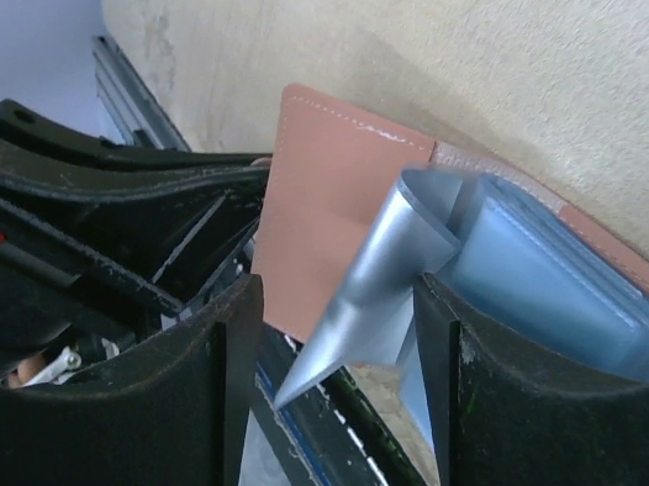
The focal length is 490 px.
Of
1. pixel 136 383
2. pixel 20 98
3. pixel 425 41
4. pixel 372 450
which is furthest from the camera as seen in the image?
pixel 20 98

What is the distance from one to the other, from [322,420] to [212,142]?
202 millimetres

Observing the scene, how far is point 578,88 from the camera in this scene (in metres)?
0.120

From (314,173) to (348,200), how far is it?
0.65 inches

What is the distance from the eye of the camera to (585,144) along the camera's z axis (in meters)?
0.122

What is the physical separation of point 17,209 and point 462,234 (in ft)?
0.485

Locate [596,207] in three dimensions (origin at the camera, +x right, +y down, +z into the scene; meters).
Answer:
(0.071, -0.009, 0.123)

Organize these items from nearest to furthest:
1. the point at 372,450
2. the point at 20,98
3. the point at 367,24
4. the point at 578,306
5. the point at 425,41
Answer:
the point at 578,306
the point at 425,41
the point at 367,24
the point at 372,450
the point at 20,98

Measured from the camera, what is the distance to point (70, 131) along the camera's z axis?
0.203 m

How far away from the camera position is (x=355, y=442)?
0.850 feet

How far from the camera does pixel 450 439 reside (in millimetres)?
102

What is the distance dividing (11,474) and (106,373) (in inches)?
1.26

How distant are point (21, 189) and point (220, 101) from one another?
0.175 meters

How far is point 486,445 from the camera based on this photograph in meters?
0.077

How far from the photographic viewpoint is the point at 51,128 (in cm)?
19.5

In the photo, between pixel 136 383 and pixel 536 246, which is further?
pixel 536 246

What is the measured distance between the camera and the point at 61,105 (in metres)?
0.625

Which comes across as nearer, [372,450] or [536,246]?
[536,246]

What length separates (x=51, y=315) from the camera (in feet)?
0.645

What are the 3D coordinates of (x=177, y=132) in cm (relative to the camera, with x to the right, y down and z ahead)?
(-12.6, -9.5, 41.6)

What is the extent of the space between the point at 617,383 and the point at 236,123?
0.273m

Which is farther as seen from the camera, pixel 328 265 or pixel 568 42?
pixel 328 265

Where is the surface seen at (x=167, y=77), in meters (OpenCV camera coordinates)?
(-0.130, -0.138, 0.402)
